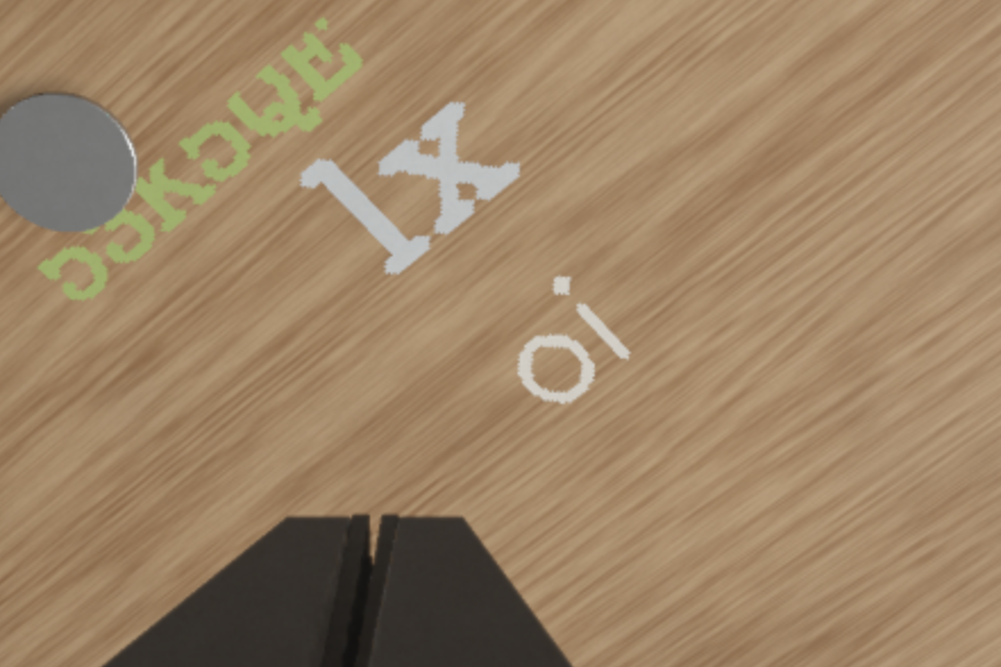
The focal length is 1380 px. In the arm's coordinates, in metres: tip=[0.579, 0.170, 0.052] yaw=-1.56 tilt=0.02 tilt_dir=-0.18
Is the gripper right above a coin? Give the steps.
Coin: at (62, 162)
Spot straight below the gripper: (447, 135)
Offset right in the picture ≈ -0.067 m
Offset up in the picture ≈ -0.004 m
Picture right, in the arm's axes = (cos(yaw), sin(yaw)) = (cos(-1.56), sin(-1.56)) = (0.011, -1.000)
Picture up, in the arm's axes = (-sin(yaw), cos(yaw)) = (1.000, 0.011)
Move = offset right * picture right + offset up * picture up = -0.067 * (0.011, -1.000) + (-0.004) * (1.000, 0.011) = (-0.005, 0.067) m
Goal = tip + move = (0.579, 0.170) + (-0.005, 0.067) = (0.574, 0.237) m
Distance to move = sqrt((-0.005)^2 + 0.067^2) = 0.067 m
Lined up (within 0.02 m)? 0.067 >= 0.02, so no
